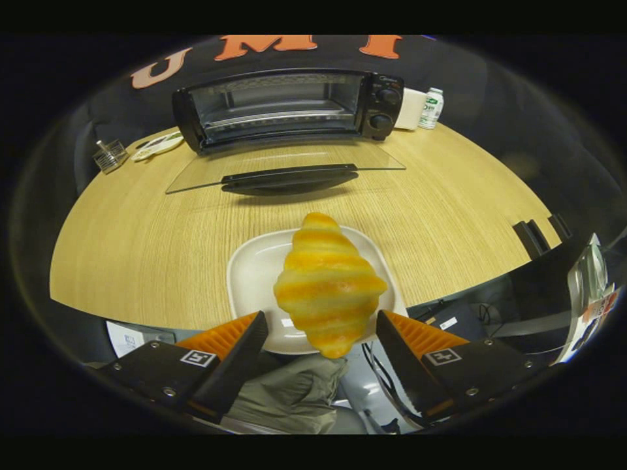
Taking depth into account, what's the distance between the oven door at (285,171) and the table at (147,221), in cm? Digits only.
22
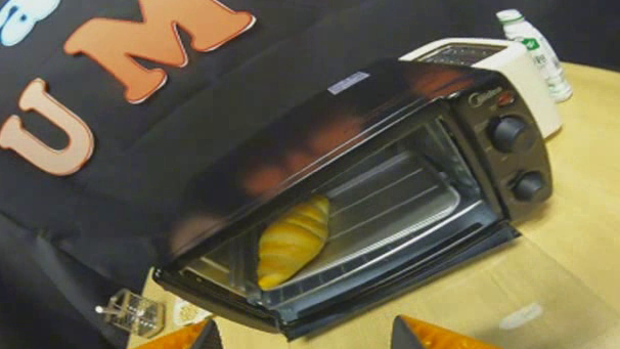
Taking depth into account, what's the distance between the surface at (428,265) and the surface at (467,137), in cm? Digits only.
14
